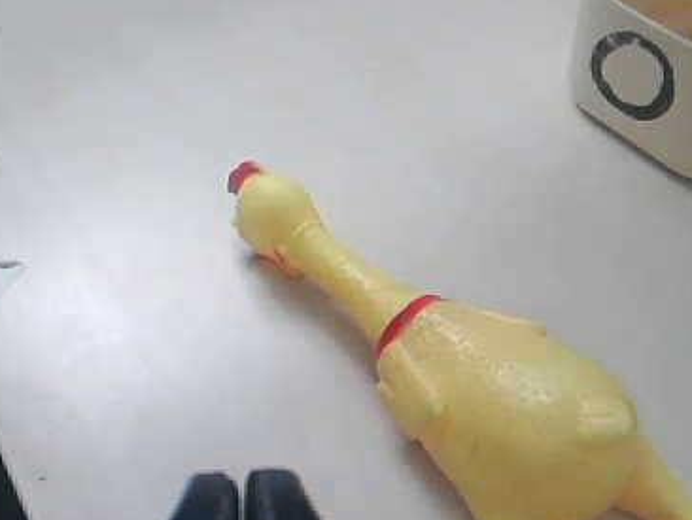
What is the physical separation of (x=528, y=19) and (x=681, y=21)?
7.46 inches

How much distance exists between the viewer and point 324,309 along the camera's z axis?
21.11 inches

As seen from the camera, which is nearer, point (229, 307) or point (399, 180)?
point (229, 307)

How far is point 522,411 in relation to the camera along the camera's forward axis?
406 millimetres

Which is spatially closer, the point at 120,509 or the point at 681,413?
the point at 120,509

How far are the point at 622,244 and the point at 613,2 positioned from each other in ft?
0.469

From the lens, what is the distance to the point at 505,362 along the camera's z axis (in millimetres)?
427

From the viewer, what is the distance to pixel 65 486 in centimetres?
45.2

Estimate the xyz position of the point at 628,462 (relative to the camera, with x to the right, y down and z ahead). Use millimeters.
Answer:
(118, 86, 409)

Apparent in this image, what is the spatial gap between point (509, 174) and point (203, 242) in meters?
0.202

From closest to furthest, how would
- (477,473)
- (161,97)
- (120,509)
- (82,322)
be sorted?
1. (477,473)
2. (120,509)
3. (82,322)
4. (161,97)

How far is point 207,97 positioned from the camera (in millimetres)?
679

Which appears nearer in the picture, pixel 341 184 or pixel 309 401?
pixel 309 401

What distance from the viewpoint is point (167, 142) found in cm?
64.3

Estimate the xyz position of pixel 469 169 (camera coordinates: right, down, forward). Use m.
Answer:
(0.079, -0.059, 0.622)

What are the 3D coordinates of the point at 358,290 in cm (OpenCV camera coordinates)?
(0.6, 1.6, 49.6)

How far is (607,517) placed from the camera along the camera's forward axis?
447 millimetres

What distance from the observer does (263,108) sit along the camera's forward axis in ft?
2.192

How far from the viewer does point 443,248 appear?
22.46 inches

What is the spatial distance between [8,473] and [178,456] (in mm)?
88

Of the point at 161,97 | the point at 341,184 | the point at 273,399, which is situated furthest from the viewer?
the point at 161,97

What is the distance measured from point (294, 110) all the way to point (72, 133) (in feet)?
0.520

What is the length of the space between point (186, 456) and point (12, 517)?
0.108m
